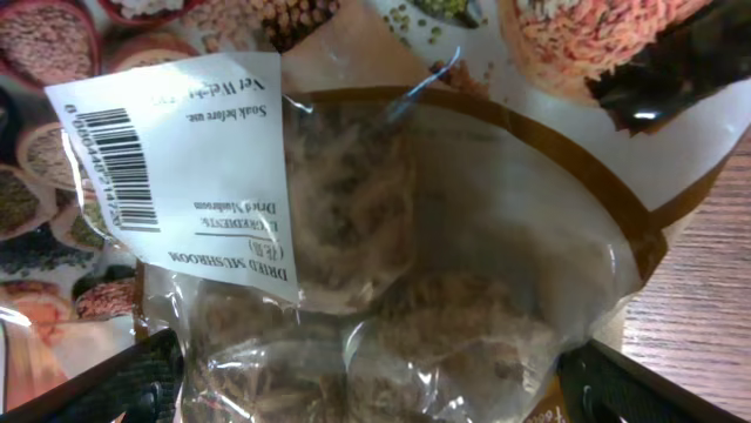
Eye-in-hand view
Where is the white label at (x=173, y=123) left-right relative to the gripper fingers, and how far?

1.4 in left

